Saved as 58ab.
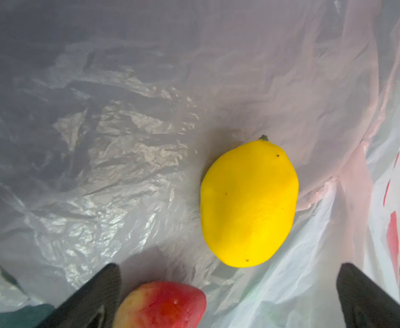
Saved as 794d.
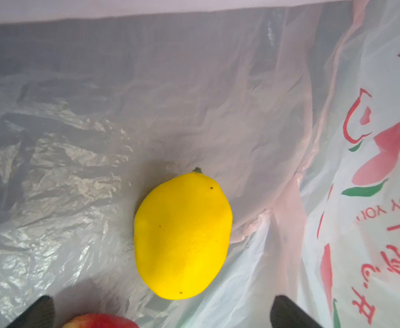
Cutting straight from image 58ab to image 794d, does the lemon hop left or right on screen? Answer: left
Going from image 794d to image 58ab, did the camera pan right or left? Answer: left
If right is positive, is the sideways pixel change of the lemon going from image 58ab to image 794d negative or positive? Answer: negative
